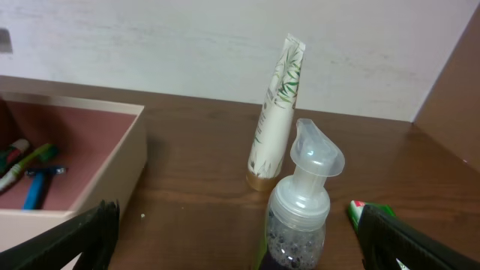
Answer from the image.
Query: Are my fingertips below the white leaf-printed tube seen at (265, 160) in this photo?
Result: yes
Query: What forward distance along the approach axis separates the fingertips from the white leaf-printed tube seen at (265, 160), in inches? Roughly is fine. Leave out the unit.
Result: 8
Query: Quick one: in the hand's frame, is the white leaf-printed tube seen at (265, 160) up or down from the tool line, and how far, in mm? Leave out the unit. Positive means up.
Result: -96
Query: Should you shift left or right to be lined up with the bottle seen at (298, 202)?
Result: right
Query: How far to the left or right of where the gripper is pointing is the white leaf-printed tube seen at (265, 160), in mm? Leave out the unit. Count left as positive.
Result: -36
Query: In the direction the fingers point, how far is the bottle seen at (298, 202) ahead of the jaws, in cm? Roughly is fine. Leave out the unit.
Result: 6
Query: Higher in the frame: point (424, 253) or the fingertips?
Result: the fingertips
